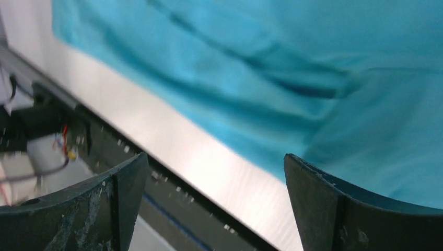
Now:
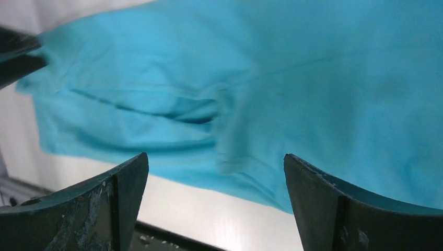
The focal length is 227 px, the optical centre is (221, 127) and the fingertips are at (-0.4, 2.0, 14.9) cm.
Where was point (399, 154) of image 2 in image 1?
out of view
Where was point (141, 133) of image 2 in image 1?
[199, 68]
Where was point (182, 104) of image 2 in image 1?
[277, 54]
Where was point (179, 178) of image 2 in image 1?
[230, 142]
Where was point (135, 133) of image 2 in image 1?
[190, 65]
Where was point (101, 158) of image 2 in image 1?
[131, 77]
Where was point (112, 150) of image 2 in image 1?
[150, 76]
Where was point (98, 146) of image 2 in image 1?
[134, 63]
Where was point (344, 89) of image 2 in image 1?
out of view
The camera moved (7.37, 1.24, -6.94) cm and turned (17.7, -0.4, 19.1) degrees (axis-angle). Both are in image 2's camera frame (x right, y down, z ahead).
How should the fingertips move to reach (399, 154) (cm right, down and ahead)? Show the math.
Match in image 1: out of view, so can't triangulate
Depth ≈ 16.0 cm
Right of the camera ≈ 12.7 cm
Down from the camera ≈ 2.0 cm
Offset = (right, down, depth) - fingertips = (12.7, 2.0, 16.0) - (-0.4, 2.0, 14.9) = (13.1, 0.0, 1.1) cm
Between the fingers? no
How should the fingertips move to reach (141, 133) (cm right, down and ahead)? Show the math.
Match in image 1: (199, 68)
Lens distortion: small
Corrected for the turn = (199, 68) rotated by (-17.7, 0.4, -19.1) degrees = (195, 148)
Shift in x = 195 - 141 = 54 px
Pixels from centre = 195 - 221 = -26 px
Depth = (focal length * move right - pixels from centre * move ahead) / shift = (227 * 7.37 - (-26) * (-6.94)) / 54 = (1672.99 - 180.44) / 54 = 1492.55 / 54 = 27.6 cm
Right of the camera = (x - centre x) * depth / focal length = (141 - 221) * 27.6 / 227 = -9.7 cm
Down from the camera = (y - centre y) * depth / focal length = (133 - 127) * 27.6 / 227 = 0.7 cm
Offset = (right, down, depth) - fingertips = (-9.7, 0.7, 27.6) - (-0.4, 2.0, 14.9) = (-9.3, -1.3, 12.7) cm
Between the fingers? no
